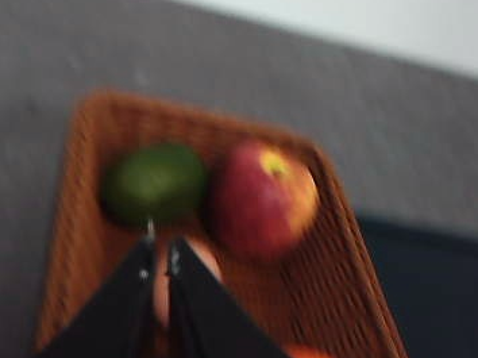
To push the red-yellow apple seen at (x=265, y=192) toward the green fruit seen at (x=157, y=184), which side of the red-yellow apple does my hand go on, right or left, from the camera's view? Right
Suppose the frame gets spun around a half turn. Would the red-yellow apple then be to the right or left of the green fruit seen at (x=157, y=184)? Left
